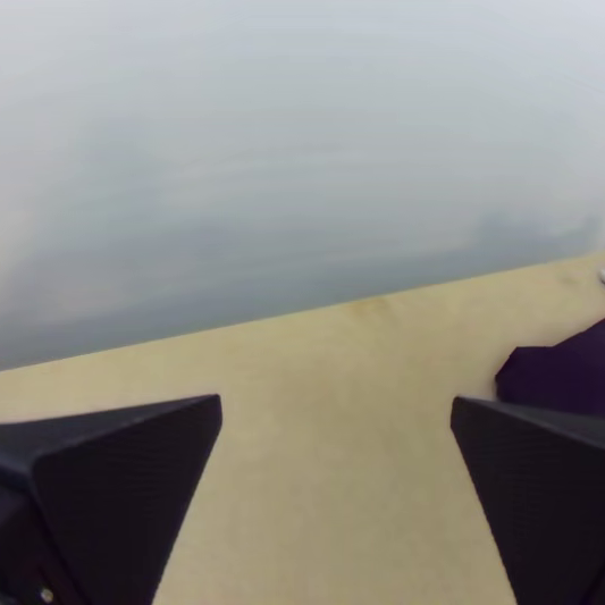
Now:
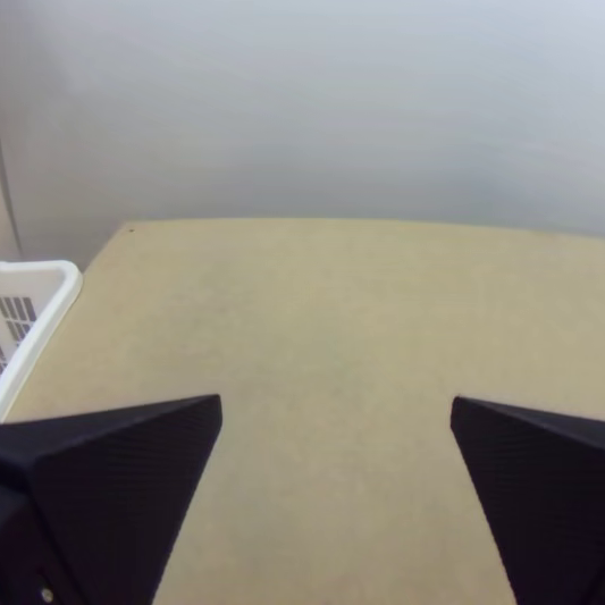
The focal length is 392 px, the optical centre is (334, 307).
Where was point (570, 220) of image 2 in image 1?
[420, 230]
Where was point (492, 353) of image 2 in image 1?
[263, 589]
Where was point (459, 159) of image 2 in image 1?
[246, 198]
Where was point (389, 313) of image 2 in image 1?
hidden
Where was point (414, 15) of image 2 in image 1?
[143, 9]
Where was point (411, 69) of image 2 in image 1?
[149, 96]
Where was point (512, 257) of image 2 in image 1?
[310, 381]
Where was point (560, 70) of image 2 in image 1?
[400, 41]
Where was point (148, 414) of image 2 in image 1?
on the gripper
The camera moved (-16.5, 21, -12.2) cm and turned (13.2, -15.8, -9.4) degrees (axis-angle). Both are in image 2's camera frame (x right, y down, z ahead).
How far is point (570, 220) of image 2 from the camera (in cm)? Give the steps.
Same point in image 1: (420, 230)
Lens distortion: too large to triangulate
Depth ≈ 63.3 cm
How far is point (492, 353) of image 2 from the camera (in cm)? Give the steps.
Same point in image 1: (263, 589)
Lens distortion: too large to triangulate
Depth ≈ 31.0 cm
